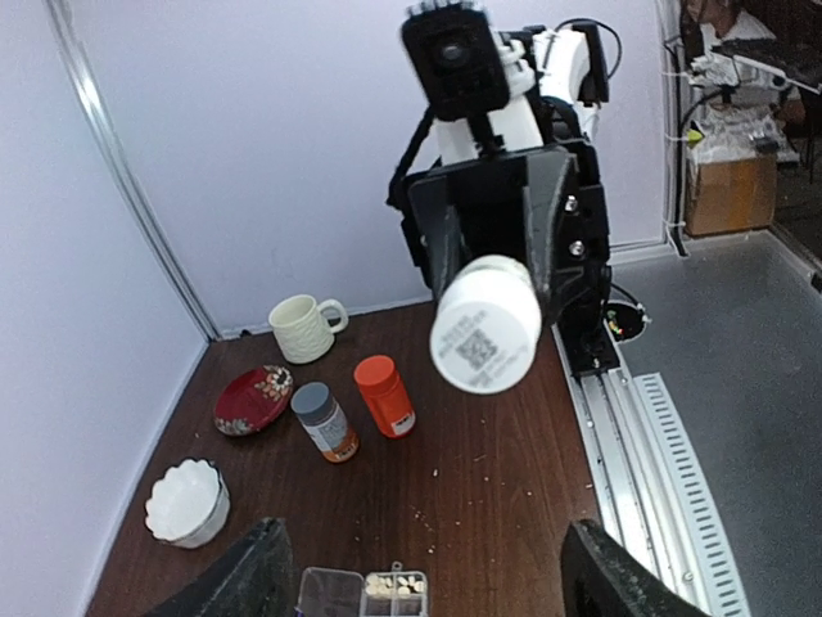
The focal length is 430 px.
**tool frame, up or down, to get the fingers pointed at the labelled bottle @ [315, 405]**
down

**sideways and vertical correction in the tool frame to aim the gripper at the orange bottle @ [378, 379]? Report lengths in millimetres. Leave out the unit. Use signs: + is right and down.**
-58, 185

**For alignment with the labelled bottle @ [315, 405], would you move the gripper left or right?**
left

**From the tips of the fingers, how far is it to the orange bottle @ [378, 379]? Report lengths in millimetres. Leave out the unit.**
418

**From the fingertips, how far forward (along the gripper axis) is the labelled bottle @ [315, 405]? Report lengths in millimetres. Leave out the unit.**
346

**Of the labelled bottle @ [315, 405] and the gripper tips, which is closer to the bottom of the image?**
the gripper tips

